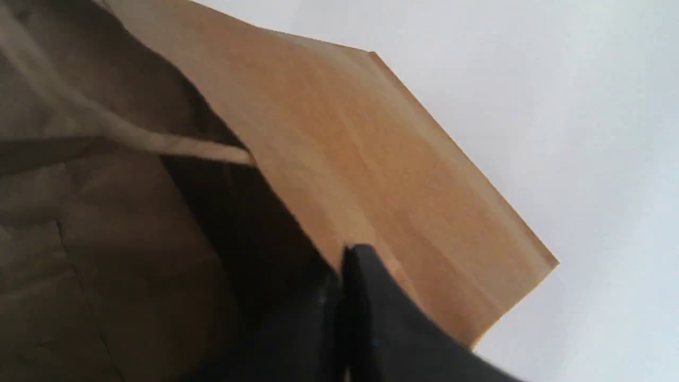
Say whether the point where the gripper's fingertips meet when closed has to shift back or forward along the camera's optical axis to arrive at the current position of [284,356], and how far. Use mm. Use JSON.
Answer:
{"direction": "back", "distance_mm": 54}

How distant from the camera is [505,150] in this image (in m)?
0.368

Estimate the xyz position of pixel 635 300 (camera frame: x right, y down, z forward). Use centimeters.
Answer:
(18.7, 8.8, 31.3)

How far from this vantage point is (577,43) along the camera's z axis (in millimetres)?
356

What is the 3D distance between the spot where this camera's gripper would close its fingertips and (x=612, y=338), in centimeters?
27.4

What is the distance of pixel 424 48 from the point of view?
1.358 feet

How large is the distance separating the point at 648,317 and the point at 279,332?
1.038 feet

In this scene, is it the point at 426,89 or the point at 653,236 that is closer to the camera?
the point at 653,236

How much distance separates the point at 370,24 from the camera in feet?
1.446

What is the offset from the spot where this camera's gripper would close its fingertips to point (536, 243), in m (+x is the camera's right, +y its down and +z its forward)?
(0.136, 0.028, 0.224)

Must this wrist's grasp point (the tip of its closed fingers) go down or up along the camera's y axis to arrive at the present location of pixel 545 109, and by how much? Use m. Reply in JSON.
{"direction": "up", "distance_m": 0.069}

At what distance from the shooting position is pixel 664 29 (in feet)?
1.081

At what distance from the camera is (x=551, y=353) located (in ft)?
1.087

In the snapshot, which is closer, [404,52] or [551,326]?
[551,326]

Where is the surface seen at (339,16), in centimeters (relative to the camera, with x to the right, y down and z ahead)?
(-0.5, -13.7, 45.4)

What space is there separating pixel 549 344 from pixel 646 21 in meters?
0.232

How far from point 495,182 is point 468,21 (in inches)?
5.34

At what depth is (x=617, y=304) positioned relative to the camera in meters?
0.317

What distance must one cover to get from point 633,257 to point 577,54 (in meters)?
0.146

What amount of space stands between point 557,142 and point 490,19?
0.113m

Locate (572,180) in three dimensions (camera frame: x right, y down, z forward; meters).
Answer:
(0.160, 0.013, 0.342)

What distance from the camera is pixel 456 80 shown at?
39.6 cm

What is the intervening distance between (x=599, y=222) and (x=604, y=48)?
12.4cm

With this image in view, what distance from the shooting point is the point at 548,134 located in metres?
0.355
